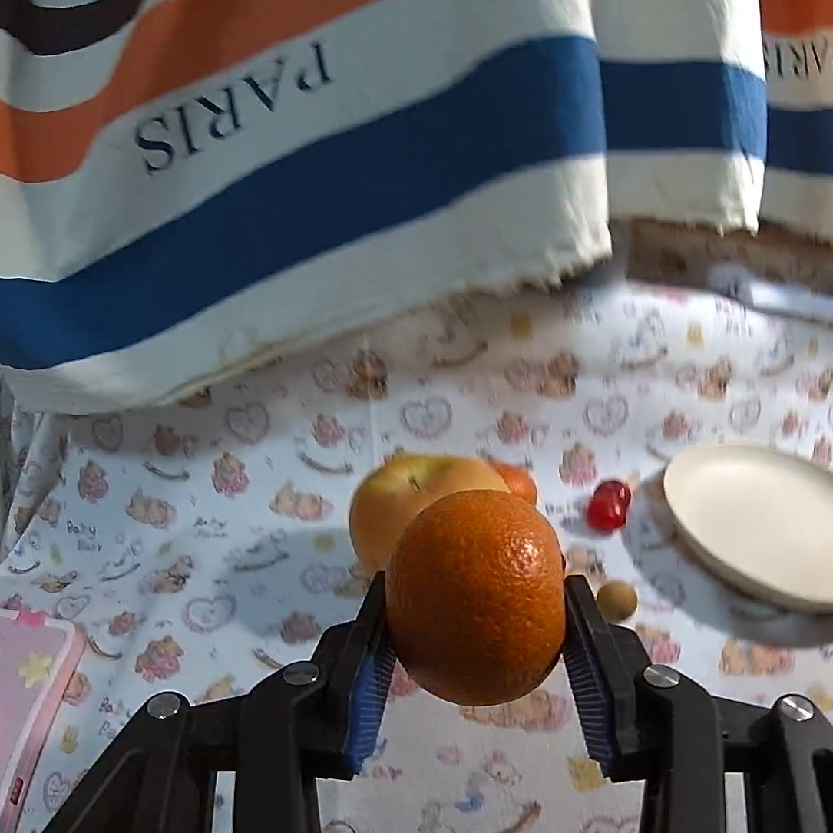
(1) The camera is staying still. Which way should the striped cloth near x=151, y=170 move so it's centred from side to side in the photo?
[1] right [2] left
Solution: [1]
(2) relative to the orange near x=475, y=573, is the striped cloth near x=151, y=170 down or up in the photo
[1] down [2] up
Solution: [2]
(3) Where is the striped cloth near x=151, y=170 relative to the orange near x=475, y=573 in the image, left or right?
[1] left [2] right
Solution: [1]
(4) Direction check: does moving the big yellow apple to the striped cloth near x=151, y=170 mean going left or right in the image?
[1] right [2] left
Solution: [2]
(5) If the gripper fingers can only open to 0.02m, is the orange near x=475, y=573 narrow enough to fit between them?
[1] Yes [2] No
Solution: [2]
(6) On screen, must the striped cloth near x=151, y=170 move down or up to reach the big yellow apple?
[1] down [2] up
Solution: [1]
